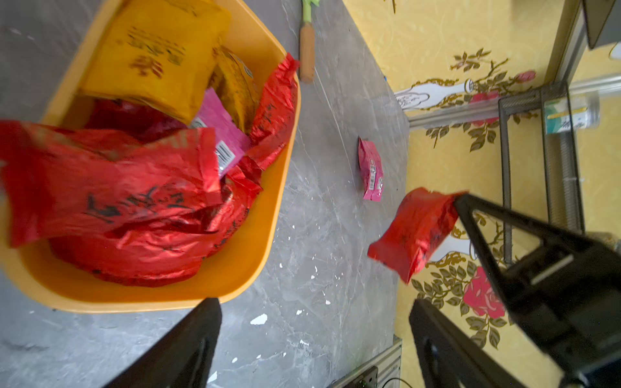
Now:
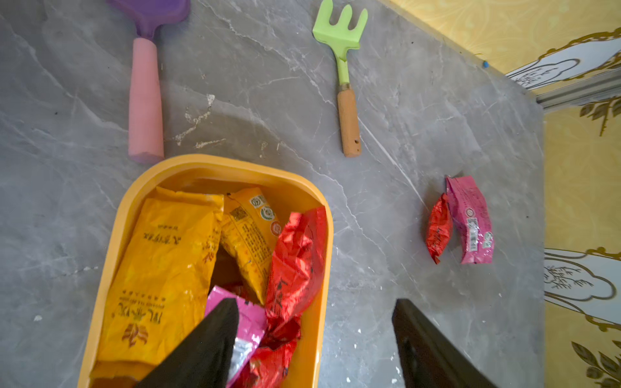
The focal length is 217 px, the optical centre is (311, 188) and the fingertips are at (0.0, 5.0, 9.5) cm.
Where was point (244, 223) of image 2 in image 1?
[232, 63]
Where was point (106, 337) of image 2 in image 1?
[106, 60]
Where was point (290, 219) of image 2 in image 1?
[282, 62]
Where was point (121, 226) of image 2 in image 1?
out of view
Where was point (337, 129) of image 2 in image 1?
[296, 56]
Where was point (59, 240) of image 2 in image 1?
out of view
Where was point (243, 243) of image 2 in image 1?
[232, 76]
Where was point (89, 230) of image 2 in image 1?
out of view
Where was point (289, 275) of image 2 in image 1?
[278, 103]
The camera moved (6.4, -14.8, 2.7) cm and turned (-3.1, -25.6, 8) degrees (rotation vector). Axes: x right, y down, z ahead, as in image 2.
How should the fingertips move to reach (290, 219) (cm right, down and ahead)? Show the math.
Match in image 1: (282, 62)
Lens distortion: small
Without the rotation = (282, 62) rotated by (3.1, 25.6, -8) degrees = (362, 41)
Parallax in y = 41 - 219 = -178 px
Pixels from centre = 41 - 188 = -147 px
Depth = (focal length * move down - pixels from centre * move ahead) / parallax = (217 * (-14.8) - (-147) * 2.7) / (-178) = (-3211.6 - (-396.9)) / (-178) = -2814.7 / (-178) = 15.8 cm
Right of the camera: about -1.5 cm
Down from the camera: about 2.1 cm
From the fingertips = (right, down, depth) - fingertips = (-1.5, 2.1, 15.8) - (0.0, 5.0, 9.5) = (-1.5, -2.9, 6.3) cm
Is that point where the fingertips would close? no
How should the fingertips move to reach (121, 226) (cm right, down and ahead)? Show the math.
Match in image 1: out of view, so can't triangulate
Depth: about 14.3 cm
Right of the camera = (x - centre x) * depth / focal length = (121 - 311) * 14.3 / 217 = -12.5 cm
Down from the camera = (y - centre y) * depth / focal length = (226 - 188) * 14.3 / 217 = 2.5 cm
From the fingertips = (right, down, depth) - fingertips = (-12.5, 2.5, 14.3) - (0.0, 5.0, 9.5) = (-12.5, -2.5, 4.8) cm
Is that point where the fingertips would close? no
